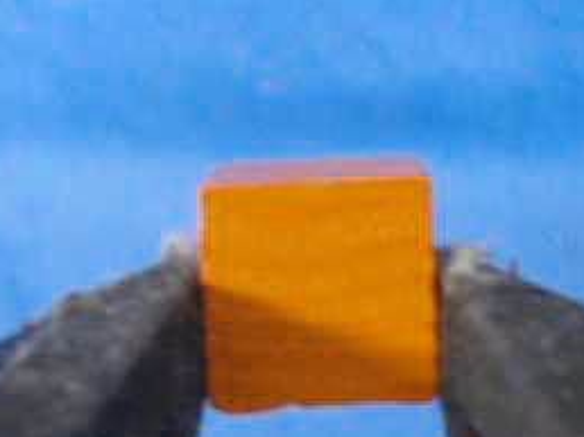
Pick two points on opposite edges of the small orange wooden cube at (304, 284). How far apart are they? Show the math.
Physical span: about 2.4 cm
Edges: (205, 290), (433, 277)
Span in the image = sqrt((433 - 205)^2 + (290 - 277)^2) = 228 px
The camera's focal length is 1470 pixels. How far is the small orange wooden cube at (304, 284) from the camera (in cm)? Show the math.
Distance from the camera = focal length * physical span / span in the image = 1470 * 2.4 / 228 = 15.5 cm
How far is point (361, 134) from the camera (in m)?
0.266
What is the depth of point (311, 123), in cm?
26.5
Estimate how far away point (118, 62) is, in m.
0.263
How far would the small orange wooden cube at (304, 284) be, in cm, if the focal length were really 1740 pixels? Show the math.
Distance from the camera = focal length * physical span / span in the image = 1740 * 2.4 / 228 = 18.3 cm
